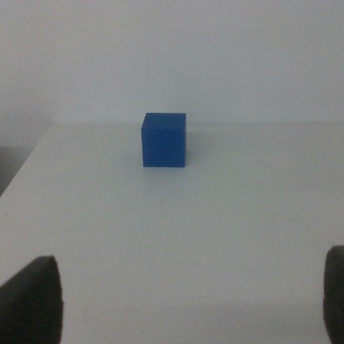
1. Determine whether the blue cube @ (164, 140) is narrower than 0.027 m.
no
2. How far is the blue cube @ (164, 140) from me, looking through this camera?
About 51.2 cm.
